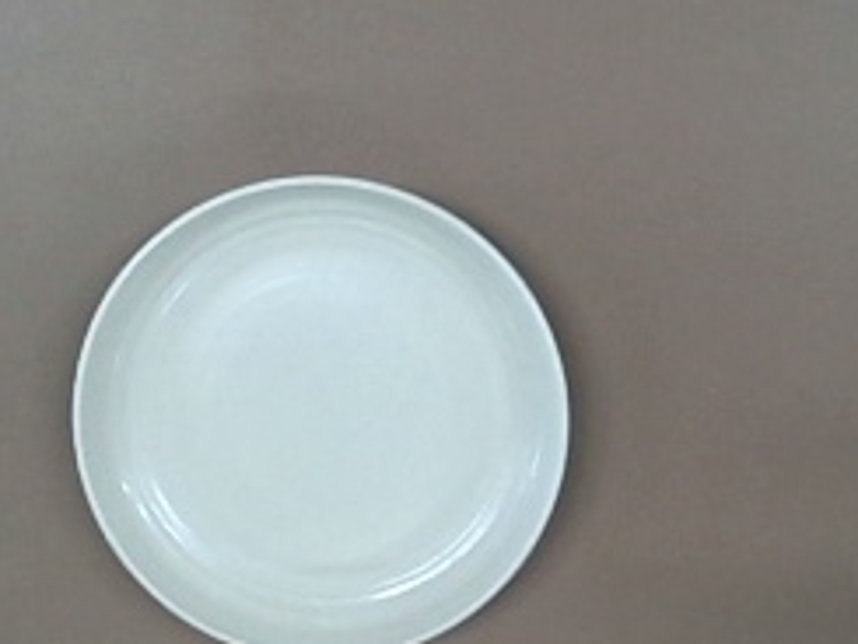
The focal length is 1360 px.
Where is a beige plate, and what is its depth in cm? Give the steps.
Pixel: (327, 418)
Edges: (71, 420), (569, 420)
Apparent size = 569 - 71 = 498 px
Actual size ≈ 20.1 cm
Distance = focal length * actual size / apparent size = 1360 * 20.1 / 498 = 54.9 cm
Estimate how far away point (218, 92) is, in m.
0.550
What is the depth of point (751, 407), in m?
0.562
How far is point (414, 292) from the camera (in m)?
0.551
